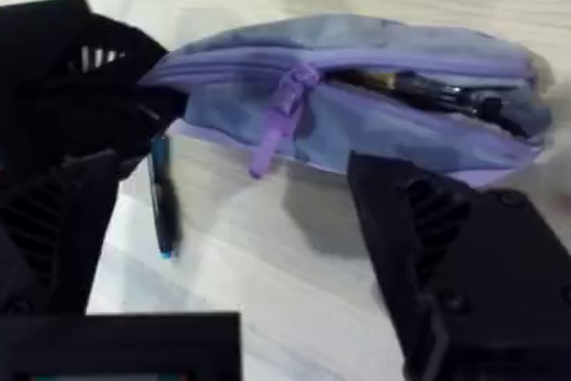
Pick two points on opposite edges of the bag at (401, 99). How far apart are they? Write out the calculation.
True size ≈ 17.4 cm
Edge pixels: (183, 91), (546, 105)
Apparent size = √((546 - 183)² + (105 - 91)²) = 363 px
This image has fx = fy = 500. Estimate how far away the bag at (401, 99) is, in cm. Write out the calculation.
Depth = focal length × true size / apparent size = 500 × 17.4 / 363 = 24.0 cm
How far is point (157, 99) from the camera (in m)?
0.26
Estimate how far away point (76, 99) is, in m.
0.23
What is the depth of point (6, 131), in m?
0.19
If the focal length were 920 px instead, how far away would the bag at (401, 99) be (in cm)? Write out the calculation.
Depth = focal length × true size / apparent size = 920 × 17.4 / 363 = 44.1 cm
